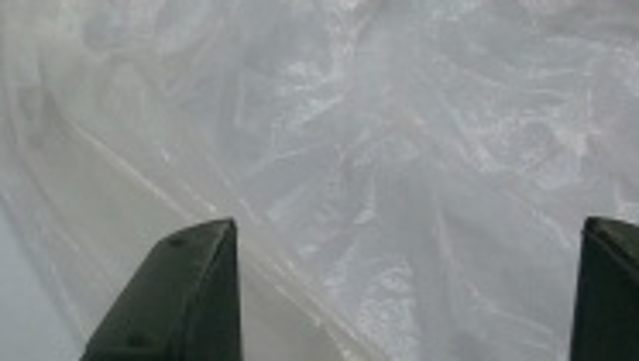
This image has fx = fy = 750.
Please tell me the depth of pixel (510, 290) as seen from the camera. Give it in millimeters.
150
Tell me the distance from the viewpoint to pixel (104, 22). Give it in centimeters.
22.3
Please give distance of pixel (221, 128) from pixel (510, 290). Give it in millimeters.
84
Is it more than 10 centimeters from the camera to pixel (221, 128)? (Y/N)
Y
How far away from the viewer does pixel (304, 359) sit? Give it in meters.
0.154
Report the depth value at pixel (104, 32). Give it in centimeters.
22.1
